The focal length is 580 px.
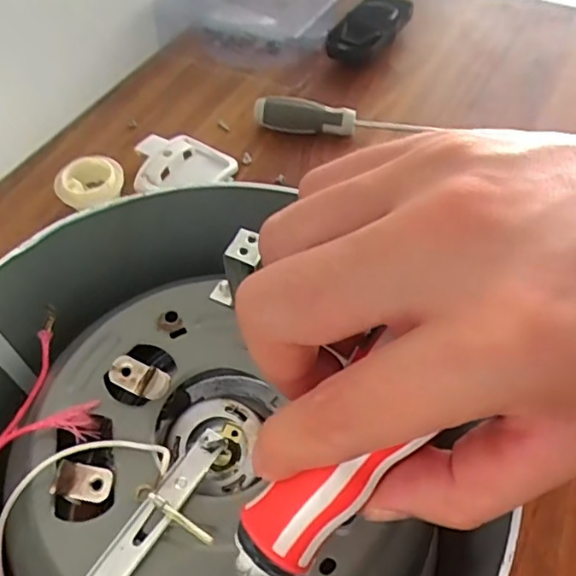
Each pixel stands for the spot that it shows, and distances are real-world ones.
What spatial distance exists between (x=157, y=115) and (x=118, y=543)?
44.1 centimetres

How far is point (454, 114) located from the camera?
1.868 feet

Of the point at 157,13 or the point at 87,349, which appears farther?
the point at 157,13

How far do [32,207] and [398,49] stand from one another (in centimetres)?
42.6

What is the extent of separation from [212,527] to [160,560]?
1.9 centimetres

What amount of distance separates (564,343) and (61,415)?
0.558 ft

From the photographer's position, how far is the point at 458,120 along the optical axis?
58.0 centimetres

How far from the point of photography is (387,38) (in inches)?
24.66

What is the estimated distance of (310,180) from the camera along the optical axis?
16.6 centimetres

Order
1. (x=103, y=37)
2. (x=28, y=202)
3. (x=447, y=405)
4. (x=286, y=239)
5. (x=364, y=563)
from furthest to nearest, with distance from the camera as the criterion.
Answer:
(x=103, y=37) → (x=28, y=202) → (x=364, y=563) → (x=286, y=239) → (x=447, y=405)

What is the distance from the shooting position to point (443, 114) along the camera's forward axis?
57.0 centimetres

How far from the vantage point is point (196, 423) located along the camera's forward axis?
22.7 centimetres

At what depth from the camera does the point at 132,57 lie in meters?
0.631

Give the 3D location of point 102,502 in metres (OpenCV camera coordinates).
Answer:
(-0.064, 0.074, 0.199)

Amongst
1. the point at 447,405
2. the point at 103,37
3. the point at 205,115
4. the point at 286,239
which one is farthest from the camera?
the point at 103,37

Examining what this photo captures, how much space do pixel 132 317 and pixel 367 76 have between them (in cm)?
46.4

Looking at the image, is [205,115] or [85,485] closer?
[85,485]

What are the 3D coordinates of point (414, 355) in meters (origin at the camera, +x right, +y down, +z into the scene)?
(0.027, 0.015, 0.125)

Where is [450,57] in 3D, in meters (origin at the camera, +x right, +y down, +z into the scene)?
(0.176, -0.250, 0.624)

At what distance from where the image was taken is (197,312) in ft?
0.795

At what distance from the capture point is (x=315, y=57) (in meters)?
0.581

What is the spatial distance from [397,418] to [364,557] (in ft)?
0.265

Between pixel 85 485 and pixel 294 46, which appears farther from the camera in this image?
pixel 294 46
